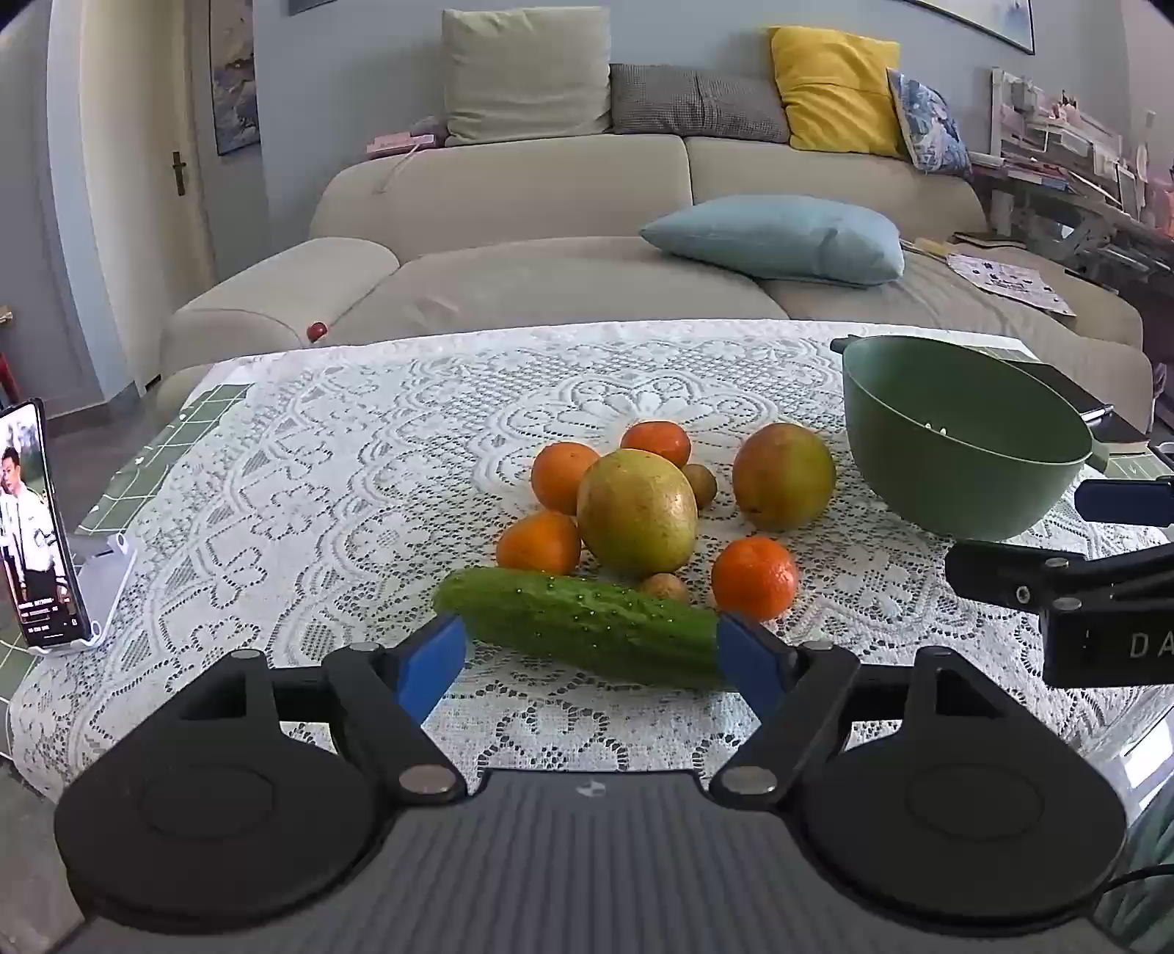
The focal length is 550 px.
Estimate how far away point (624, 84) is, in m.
1.160
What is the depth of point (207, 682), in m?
0.074
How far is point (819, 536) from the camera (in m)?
0.316
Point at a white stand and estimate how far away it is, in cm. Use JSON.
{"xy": [119, 548], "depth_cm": 30.1}
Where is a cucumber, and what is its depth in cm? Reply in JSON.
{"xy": [621, 634], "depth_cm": 22.4}
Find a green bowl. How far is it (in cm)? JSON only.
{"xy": [1012, 425], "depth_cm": 34.6}
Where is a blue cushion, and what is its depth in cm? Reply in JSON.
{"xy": [760, 236], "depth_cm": 80.1}
